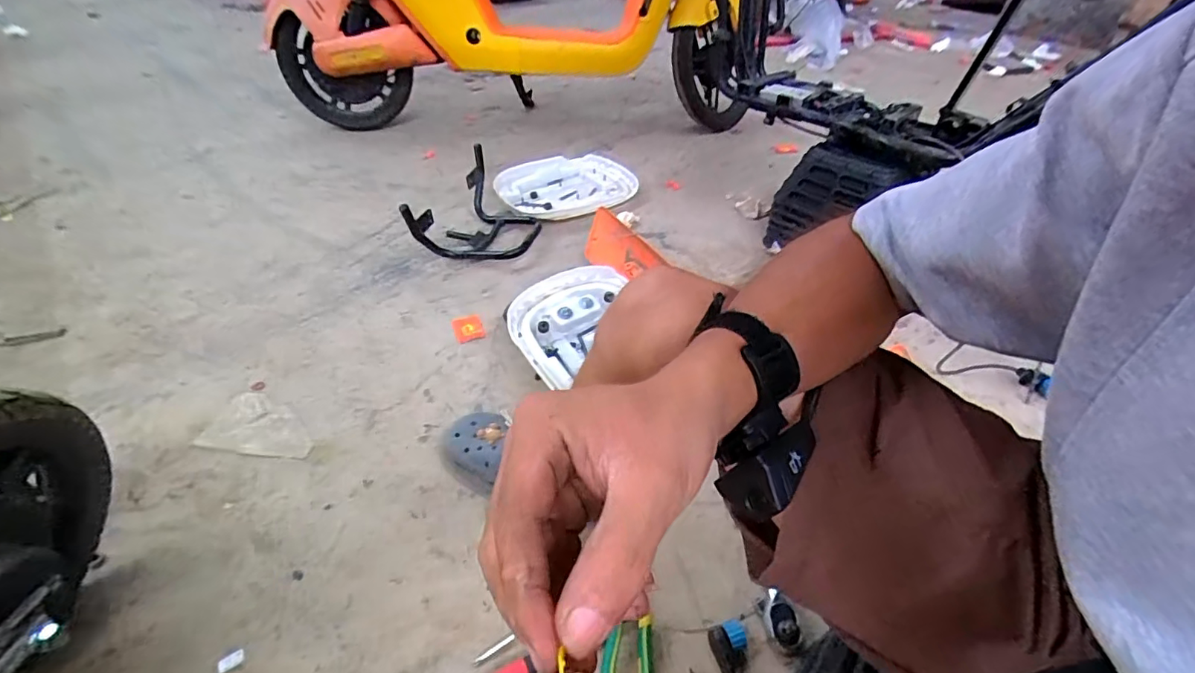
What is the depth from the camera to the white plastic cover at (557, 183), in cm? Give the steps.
Edges: (501, 200), (634, 173)
True size parallel to the image plane ≈ 35.8 cm
Size in the image = √((634 - 501)² + (200 - 173)²) = 136 px
Focal length ≈ 530 px
Distance from the camera = focal length · true size / size in the image = 530 · 35.8 / 136 = 139.5 cm
